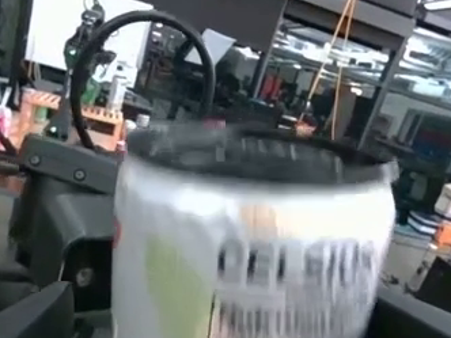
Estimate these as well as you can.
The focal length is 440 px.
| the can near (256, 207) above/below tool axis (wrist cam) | 34 mm up |
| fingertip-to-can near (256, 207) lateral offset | 2 mm right |
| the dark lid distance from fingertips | 41 mm |
